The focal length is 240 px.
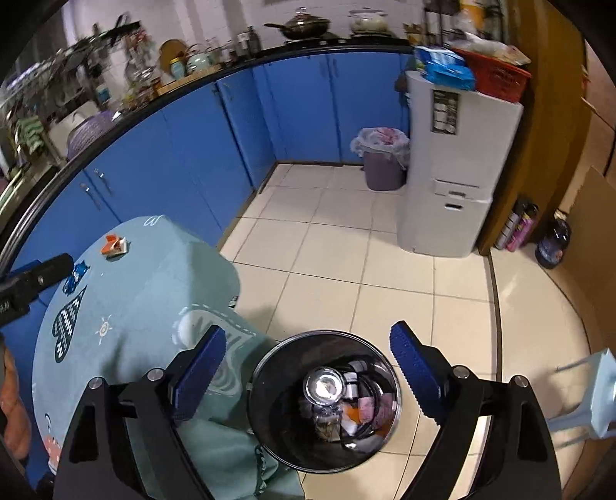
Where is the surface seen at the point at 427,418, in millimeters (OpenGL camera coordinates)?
(380, -500, -559)

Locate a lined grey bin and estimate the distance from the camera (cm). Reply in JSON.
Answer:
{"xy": [380, 169], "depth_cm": 112.7}

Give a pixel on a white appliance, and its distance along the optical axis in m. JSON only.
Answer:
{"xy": [454, 184], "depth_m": 0.646}

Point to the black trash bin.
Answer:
[269, 384]

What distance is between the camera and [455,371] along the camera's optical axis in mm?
67

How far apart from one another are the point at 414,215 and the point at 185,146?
3.127ft

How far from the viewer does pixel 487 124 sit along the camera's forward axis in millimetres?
433

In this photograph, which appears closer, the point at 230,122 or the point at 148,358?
the point at 148,358

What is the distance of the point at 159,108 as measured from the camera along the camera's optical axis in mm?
601

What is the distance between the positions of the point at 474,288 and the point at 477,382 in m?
0.97

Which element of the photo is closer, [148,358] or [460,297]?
[148,358]

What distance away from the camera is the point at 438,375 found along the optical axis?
0.07 meters

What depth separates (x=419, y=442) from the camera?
0.51 m

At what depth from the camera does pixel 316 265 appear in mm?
999

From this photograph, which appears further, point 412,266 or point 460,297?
point 412,266

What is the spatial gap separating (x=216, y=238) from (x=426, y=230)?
0.96m

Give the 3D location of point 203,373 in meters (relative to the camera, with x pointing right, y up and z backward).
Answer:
(-0.044, -0.048, -0.086)

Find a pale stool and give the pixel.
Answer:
[593, 396]

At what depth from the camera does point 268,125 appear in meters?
1.33

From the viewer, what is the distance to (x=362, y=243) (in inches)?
40.59

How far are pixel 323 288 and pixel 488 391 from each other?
0.87 metres
